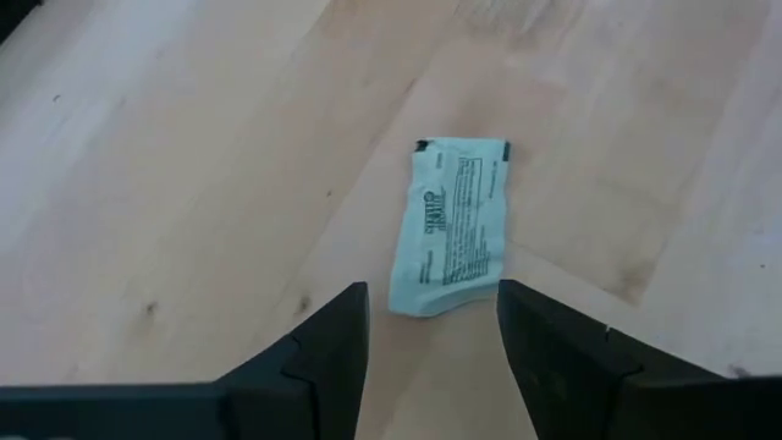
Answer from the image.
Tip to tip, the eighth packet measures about 0.05 m.
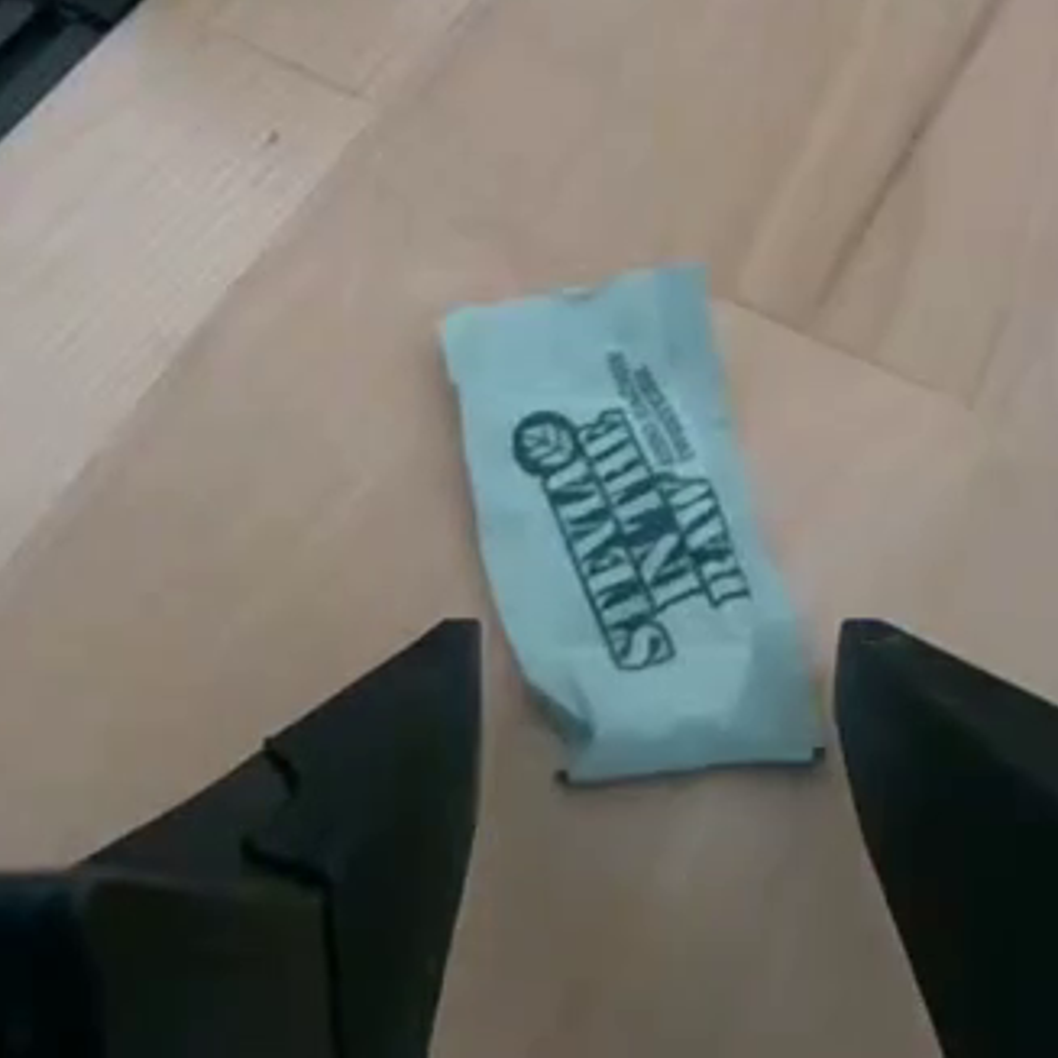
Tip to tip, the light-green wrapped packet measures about 0.06 m.
